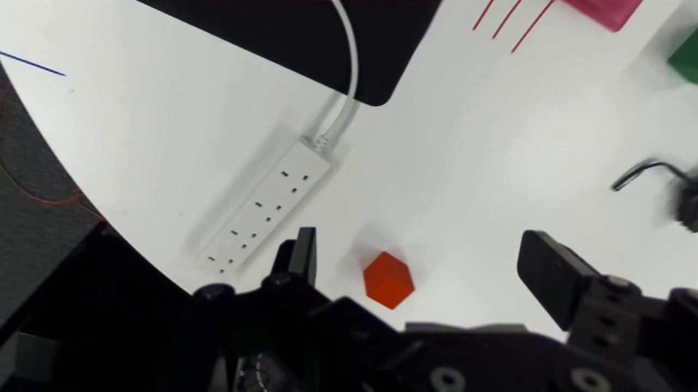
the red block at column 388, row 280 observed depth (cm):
50.1
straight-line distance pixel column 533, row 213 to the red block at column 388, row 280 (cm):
22.3
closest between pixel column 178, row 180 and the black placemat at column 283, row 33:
black placemat at column 283, row 33
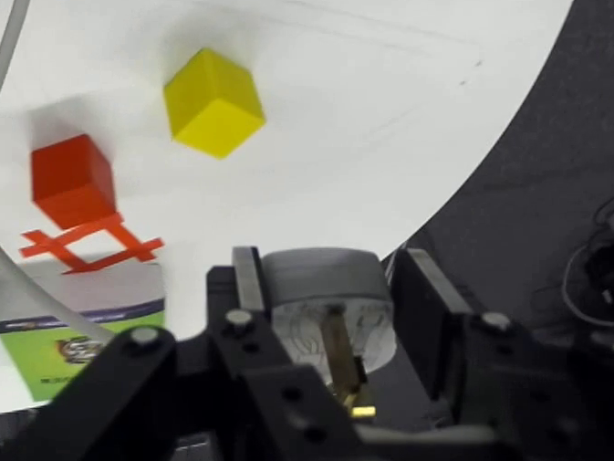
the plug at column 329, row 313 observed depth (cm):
15.9
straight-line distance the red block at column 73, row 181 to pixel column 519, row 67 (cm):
37.1
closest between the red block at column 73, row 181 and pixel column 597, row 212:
red block at column 73, row 181
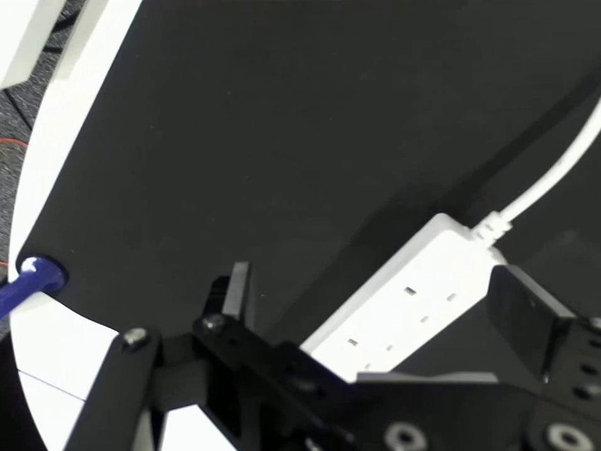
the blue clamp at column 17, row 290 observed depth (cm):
28.8
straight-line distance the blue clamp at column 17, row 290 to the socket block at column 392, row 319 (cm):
25.3
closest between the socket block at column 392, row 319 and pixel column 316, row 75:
pixel column 316, row 75
